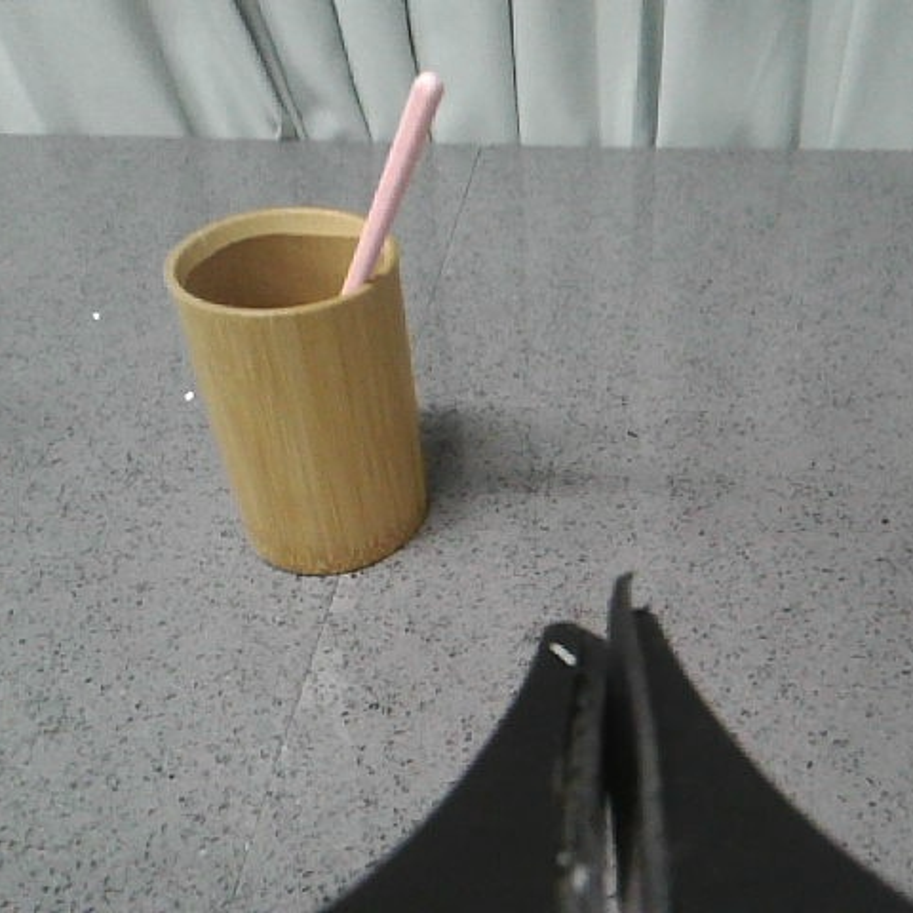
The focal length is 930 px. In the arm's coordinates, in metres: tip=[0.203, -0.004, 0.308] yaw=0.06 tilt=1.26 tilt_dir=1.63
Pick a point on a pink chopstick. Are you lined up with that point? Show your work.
Pink chopstick: pixel (428, 90)
Where the gripper would land, going straight down: below the image
Gap right in the image: about -0.048 m
Gap up in the image: about 0.207 m
Image right, in the arm's axes = (cos(yaw), sin(yaw)) = (cos(0.06), sin(0.06)) = (0.998, 0.060)
Image up, in the arm's axes = (-sin(yaw), cos(yaw)) = (-0.060, 0.998)
Move = gap right * image right + gap up * image up = -0.048 * (0.998, 0.060) + 0.207 * (-0.060, 0.998) = (-0.060, 0.204) m
Target = tip + move = (0.203, -0.004) + (-0.060, 0.204) = (0.143, 0.200) m
Distance to move = sqrt((-0.060)^2 + 0.204^2) = 0.213 m
Lined up (within 0.02 m)? 0.213 >= 0.02, so no
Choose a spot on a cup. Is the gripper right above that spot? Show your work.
Cup: pixel (301, 366)
Where the gripper would land, going straight down: below the image
Gap right in the image: about -0.105 m
Gap up in the image: about 0.202 m
Image right, in the arm's axes = (cos(yaw), sin(yaw)) = (cos(0.06), sin(0.06)) = (0.998, 0.060)
Image up, in the arm's axes = (-sin(yaw), cos(yaw)) = (-0.060, 0.998)
Move = gap right * image right + gap up * image up = -0.105 * (0.998, 0.060) + 0.202 * (-0.060, 0.998) = (-0.117, 0.195) m
Target = tip + move = (0.203, -0.004) + (-0.117, 0.195) = (0.086, 0.191) m
Distance to move = sqrt((-0.117)^2 + 0.195^2) = 0.227 m
Lined up (within 0.02 m)? 0.227 >= 0.02, so no
